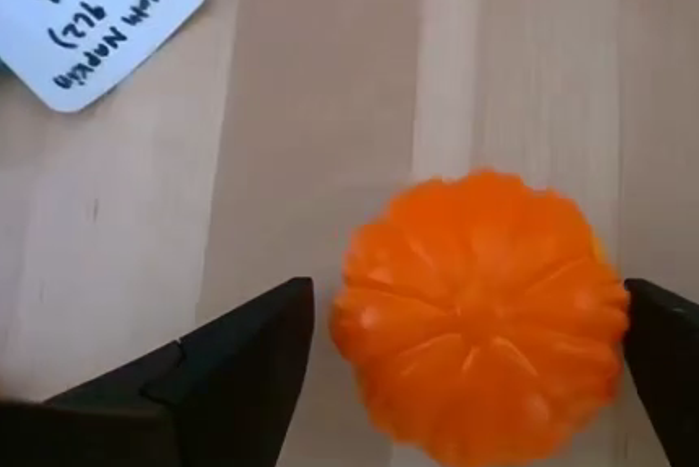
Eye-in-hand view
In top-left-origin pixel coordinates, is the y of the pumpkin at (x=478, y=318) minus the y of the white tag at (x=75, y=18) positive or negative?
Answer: positive
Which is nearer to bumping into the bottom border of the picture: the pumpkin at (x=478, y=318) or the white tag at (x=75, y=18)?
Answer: the pumpkin
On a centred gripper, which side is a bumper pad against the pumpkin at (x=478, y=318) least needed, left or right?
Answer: left
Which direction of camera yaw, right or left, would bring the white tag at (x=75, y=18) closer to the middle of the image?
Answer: left
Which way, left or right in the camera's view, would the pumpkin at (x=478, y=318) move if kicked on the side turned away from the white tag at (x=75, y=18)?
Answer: left
